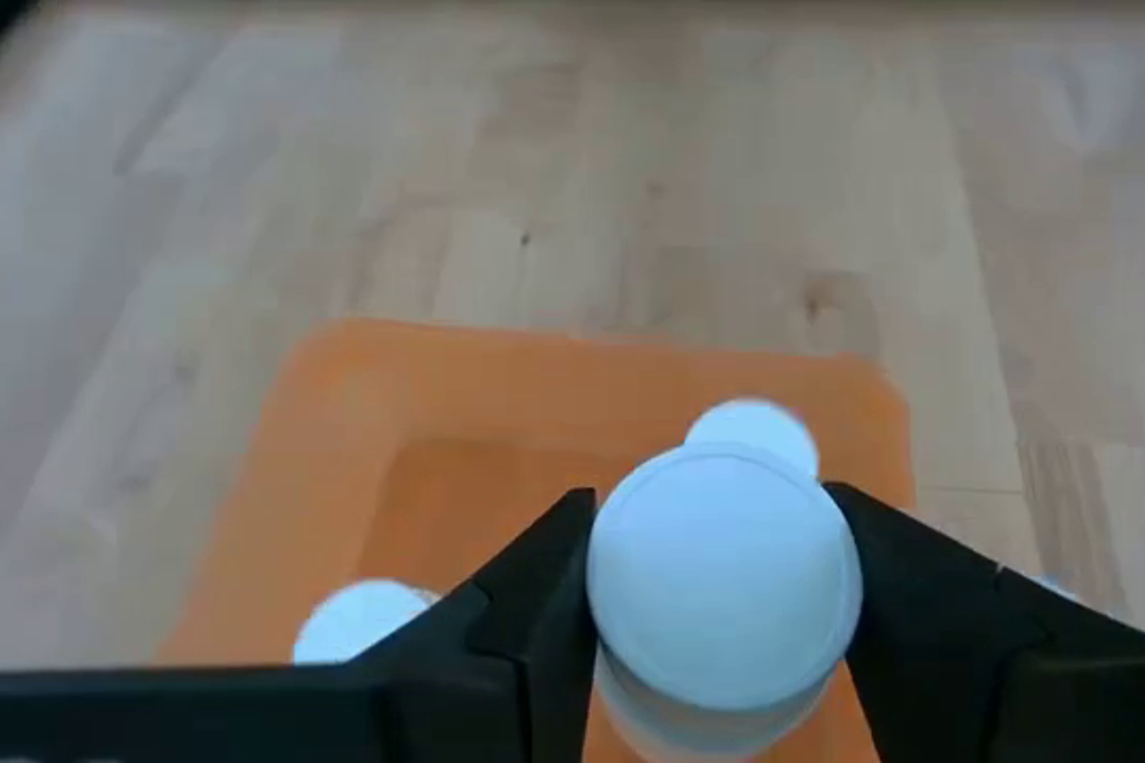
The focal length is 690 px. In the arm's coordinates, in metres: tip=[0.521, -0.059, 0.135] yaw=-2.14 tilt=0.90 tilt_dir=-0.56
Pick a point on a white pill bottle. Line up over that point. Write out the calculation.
White pill bottle: pixel (724, 577)
Going straight down, the gripper lands at: (703, 508)
Error right in the picture ~ 0.001 m
Error up in the picture ~ -0.016 m
Picture right, in the arm's axes = (cos(yaw), sin(yaw)) = (cos(-2.14), sin(-2.14)) = (-0.539, -0.842)
Picture up, in the arm's axes = (-sin(yaw), cos(yaw)) = (0.842, -0.539)
Move = error right * picture right + error up * picture up = 0.001 * (-0.539, -0.842) + (-0.016) * (0.842, -0.539) = (-0.014, 0.008) m
Goal = tip + move = (0.521, -0.059) + (-0.014, 0.008) = (0.507, -0.051) m
Length of the move = sqrt((-0.014)**2 + 0.008**2) = 0.016 m
Lined up to begin with (within 0.02 m)? 0.016 < 0.02, so yes
